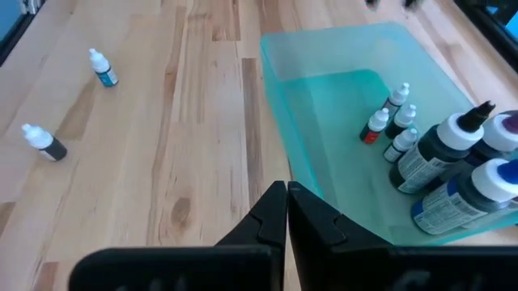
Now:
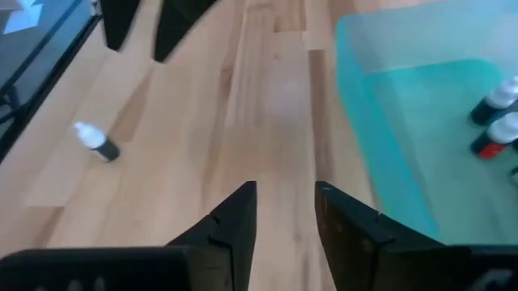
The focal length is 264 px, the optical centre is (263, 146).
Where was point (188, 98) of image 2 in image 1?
[135, 99]
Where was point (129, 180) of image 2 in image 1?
[82, 175]
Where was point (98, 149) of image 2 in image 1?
[45, 150]
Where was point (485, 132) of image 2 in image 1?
[367, 124]
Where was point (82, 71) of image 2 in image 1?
[19, 72]
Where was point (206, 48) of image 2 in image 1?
[150, 53]
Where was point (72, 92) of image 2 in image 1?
[9, 93]
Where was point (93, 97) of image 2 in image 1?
[35, 98]
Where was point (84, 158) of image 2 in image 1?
[31, 158]
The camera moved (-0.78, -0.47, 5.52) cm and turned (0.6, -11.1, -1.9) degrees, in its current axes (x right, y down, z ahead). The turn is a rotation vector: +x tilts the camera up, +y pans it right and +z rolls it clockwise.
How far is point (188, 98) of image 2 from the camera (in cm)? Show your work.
Match in image 1: (135, 99)
Lens distortion: small
Corrected for the turn = (135, 99) rotated by (-0.6, 11.1, 1.9) degrees = (195, 102)
Parallax in x = 195 - 188 = 7 px, too small to triangulate
Depth ≈ 29.1 cm
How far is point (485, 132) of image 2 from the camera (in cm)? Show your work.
Match in image 1: (367, 124)
Lens distortion: small
Corrected for the turn = (367, 124) rotated by (-0.6, 11.1, 1.9) degrees = (432, 129)
Parallax in x = 432 - 485 = -53 px
Pixels from centre = 432 - 263 = 169 px
Depth = (focal length * move right - pixels from centre * move ahead) / parallax = (264 * (-0.78) - 169 * 5.52) / (-53) = (-205.92 - 932.88) / (-53) = -1138.8 / (-53) = 21.5 cm
